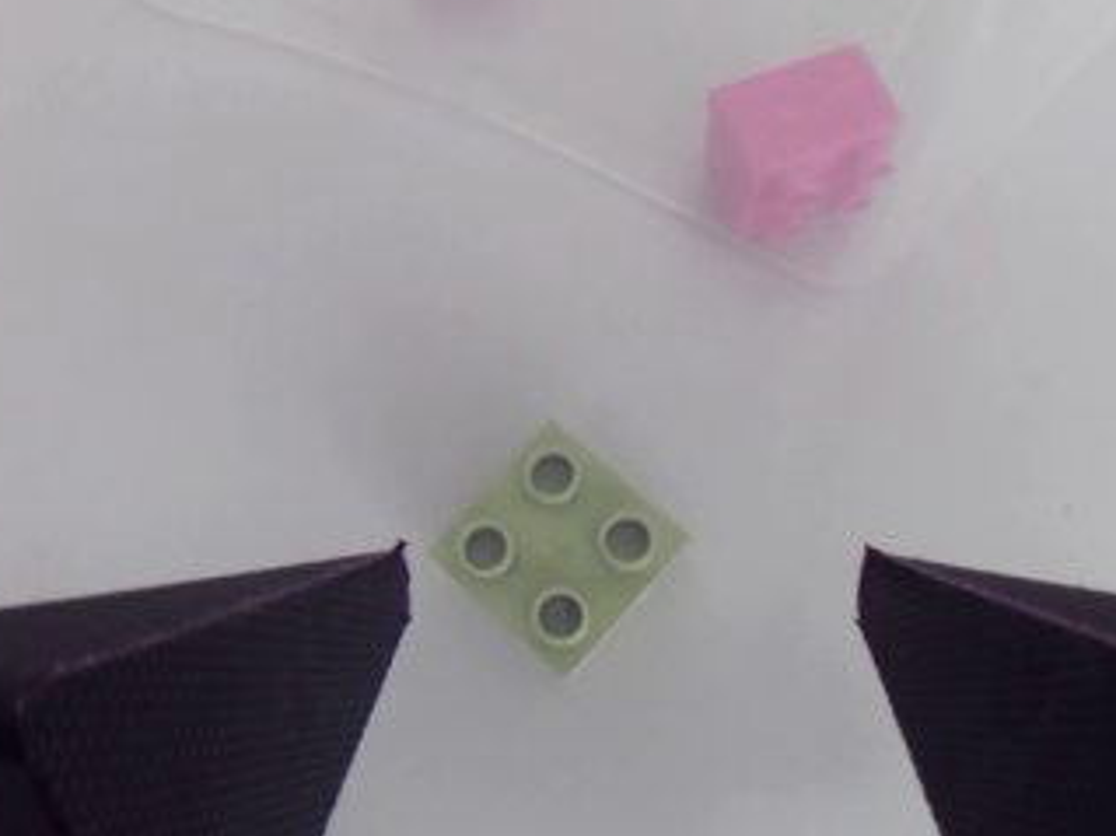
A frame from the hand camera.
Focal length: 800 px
Query: Determine the physical width of the lime brick at (564, 547).
Result: 1.2 inches.
Query: How far does the lime brick at (564, 547) lie from the point of view of this shot?
Result: 4.9 inches.
